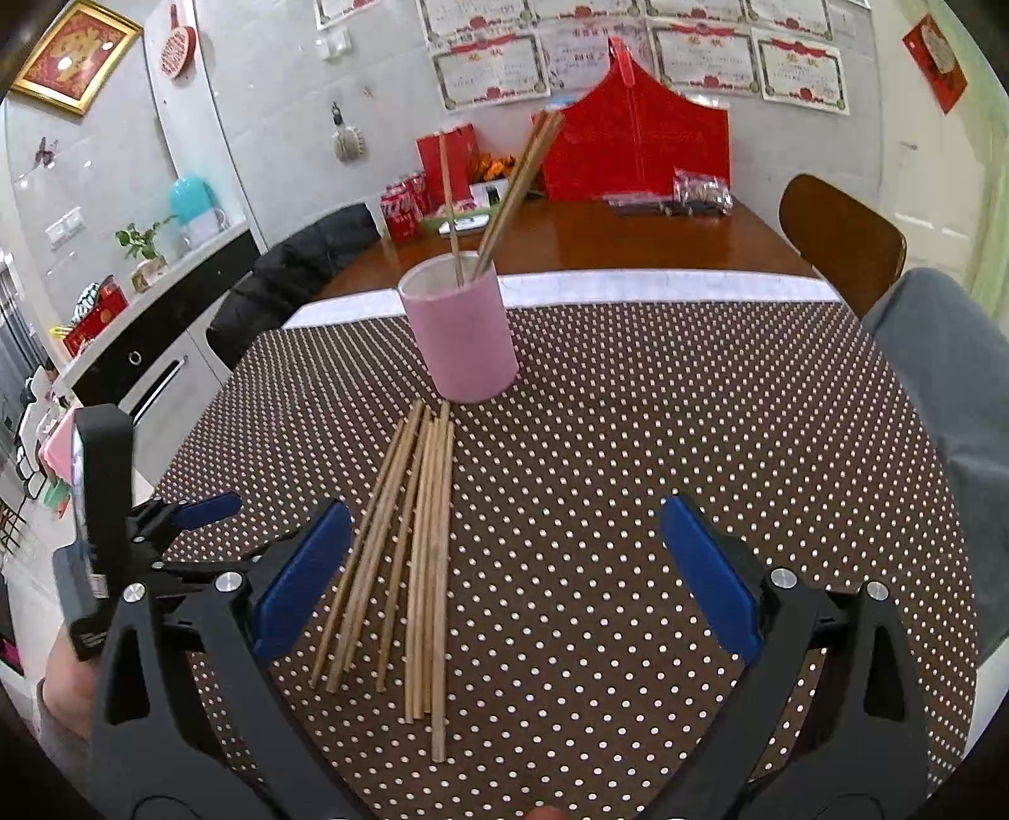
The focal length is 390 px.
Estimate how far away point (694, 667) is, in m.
0.15
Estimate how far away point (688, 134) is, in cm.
59.0
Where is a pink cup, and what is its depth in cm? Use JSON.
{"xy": [460, 328], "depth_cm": 29.4}
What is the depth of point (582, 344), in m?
0.37
